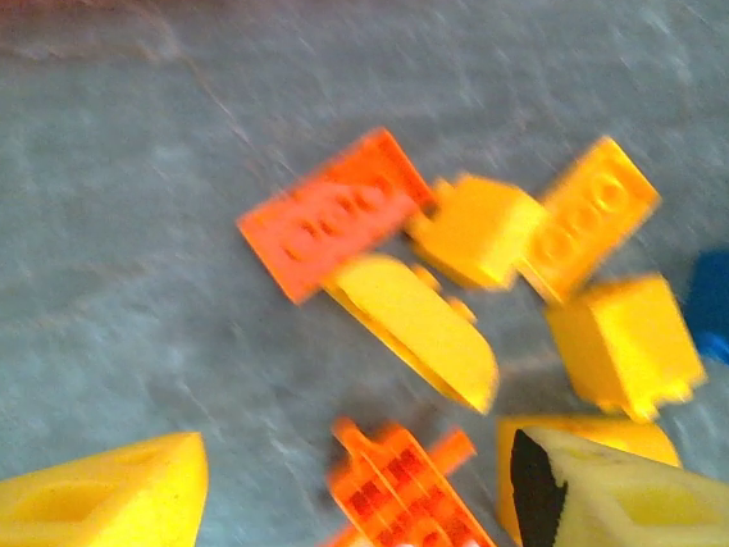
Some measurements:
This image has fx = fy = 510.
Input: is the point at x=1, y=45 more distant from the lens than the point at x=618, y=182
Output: No
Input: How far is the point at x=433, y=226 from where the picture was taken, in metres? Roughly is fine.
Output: 0.18 m
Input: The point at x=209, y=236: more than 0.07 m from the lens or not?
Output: Yes
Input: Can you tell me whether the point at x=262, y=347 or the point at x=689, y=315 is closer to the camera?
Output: The point at x=262, y=347
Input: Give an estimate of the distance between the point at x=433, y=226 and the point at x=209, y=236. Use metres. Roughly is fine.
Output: 0.08 m
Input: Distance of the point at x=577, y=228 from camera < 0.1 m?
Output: No
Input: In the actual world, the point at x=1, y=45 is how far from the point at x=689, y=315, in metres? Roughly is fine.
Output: 0.28 m
